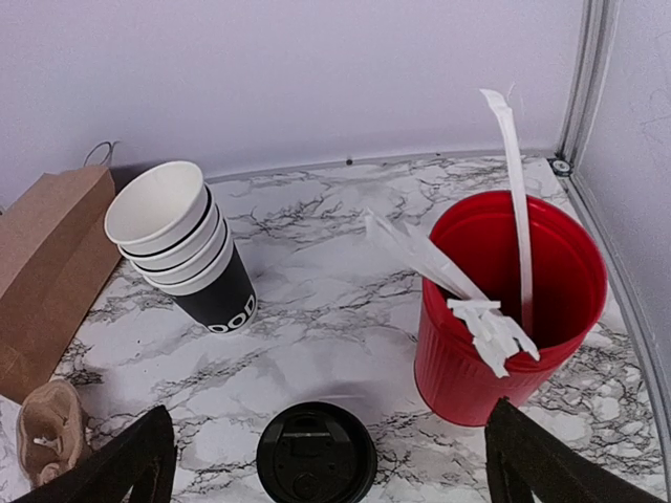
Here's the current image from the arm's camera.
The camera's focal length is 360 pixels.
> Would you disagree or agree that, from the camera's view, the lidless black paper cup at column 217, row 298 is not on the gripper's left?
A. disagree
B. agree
A
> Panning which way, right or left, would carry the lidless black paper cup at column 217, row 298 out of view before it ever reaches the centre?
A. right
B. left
A
